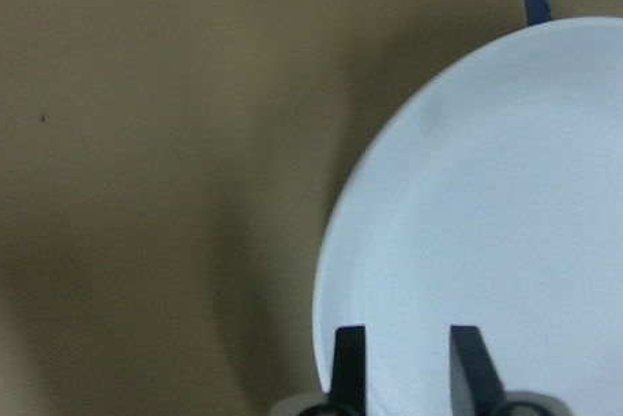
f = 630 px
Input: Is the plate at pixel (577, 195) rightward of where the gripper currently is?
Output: Yes
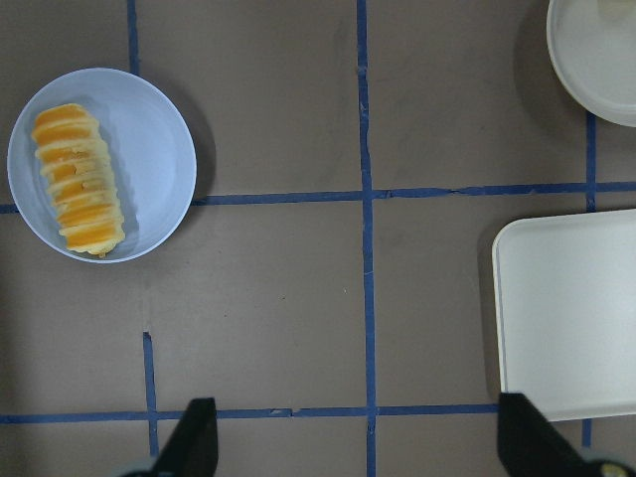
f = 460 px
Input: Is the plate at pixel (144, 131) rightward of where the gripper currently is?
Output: No
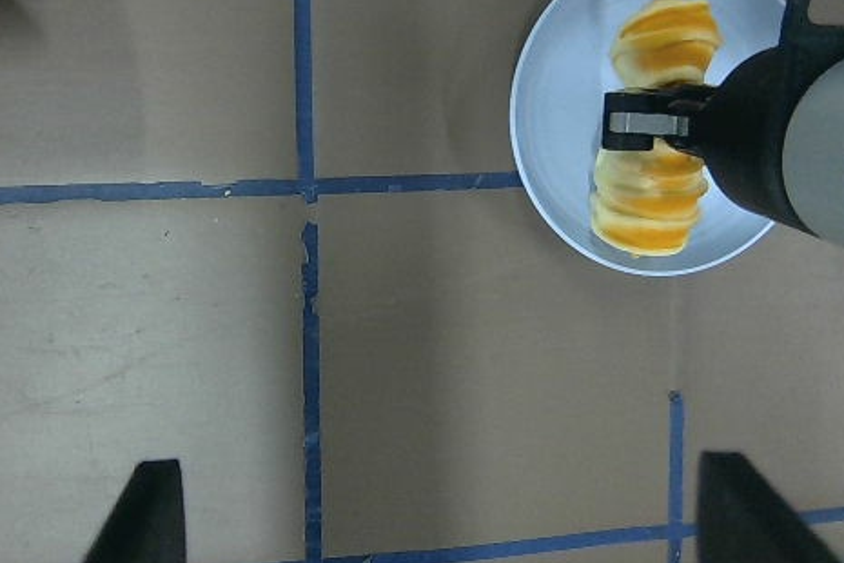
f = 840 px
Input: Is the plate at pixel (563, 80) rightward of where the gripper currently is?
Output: Yes
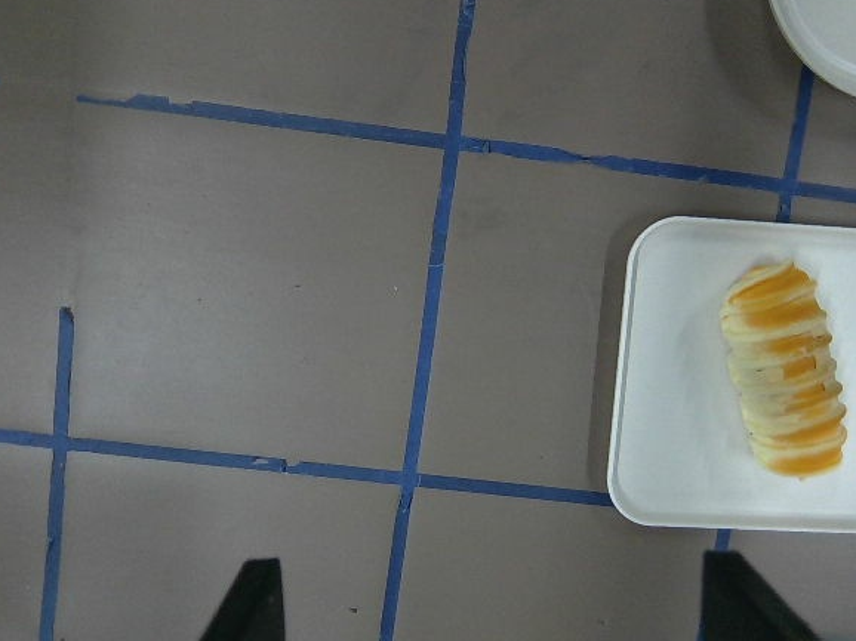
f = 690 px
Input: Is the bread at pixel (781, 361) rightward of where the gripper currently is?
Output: Yes
